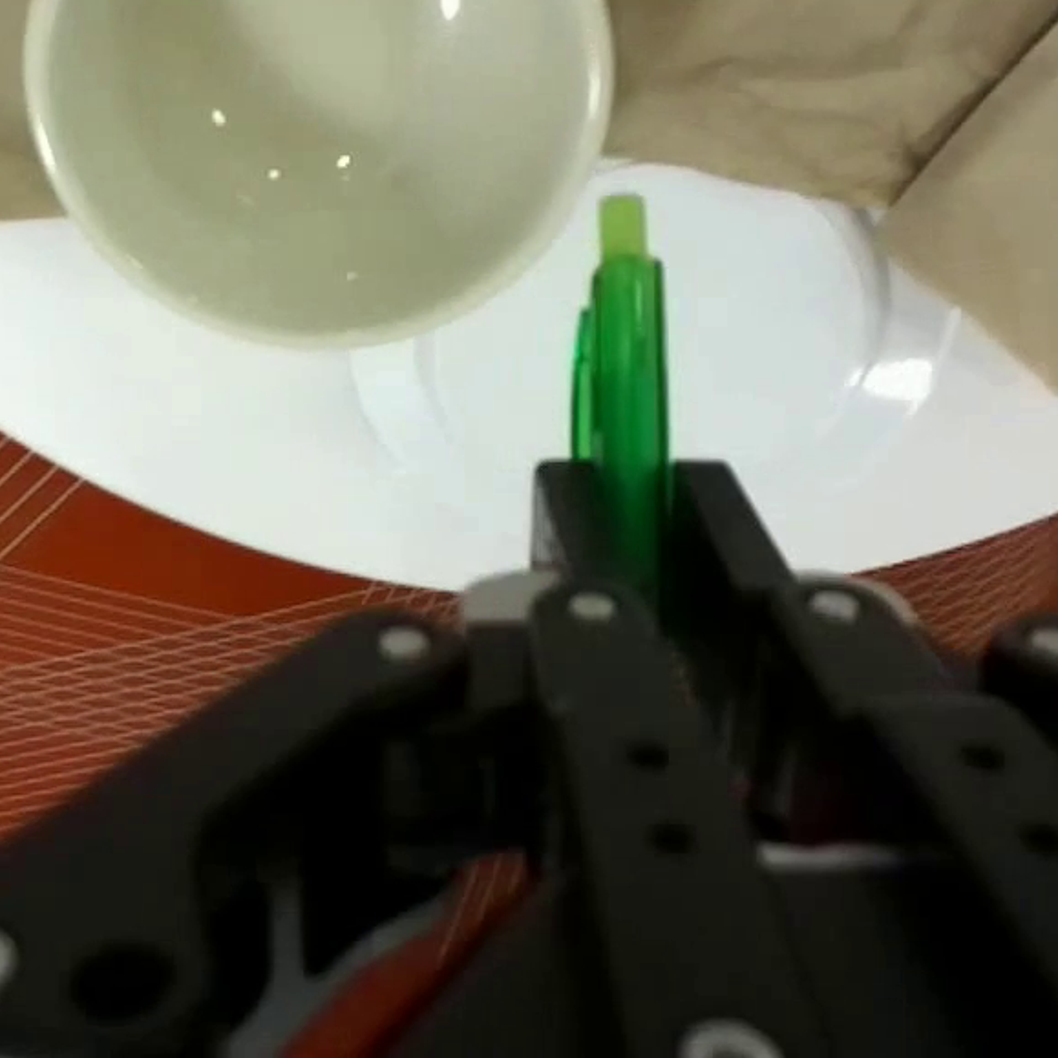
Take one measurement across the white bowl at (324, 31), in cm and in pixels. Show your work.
Physical span: about 12.9 cm
Edge pixels: (24, 70), (611, 70)
Span in pixels = 611 - 24 = 587 px
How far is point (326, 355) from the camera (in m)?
0.414
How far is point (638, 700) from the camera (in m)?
0.106
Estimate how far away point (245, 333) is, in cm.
32.8
